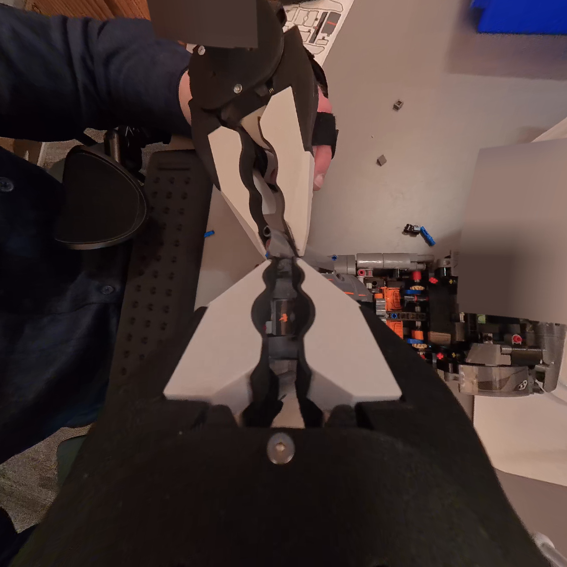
depth from camera for the table near (383, 184) -> 281 mm.
How far would I have to move to get from the model near (429, 306) to pixel (211, 171) in a straight line? -> 216 mm.
Which one is more in the foreground, pixel (368, 42) or pixel (506, 475)? -> Pixel (506, 475).
Depth estimate for the model near (429, 306), please. -> 215 mm.
Which sits closer to the camera, pixel (434, 319) or pixel (121, 30), in this frame? -> Pixel (434, 319).
Depth to pixel (211, 171), please. -> 173 mm.
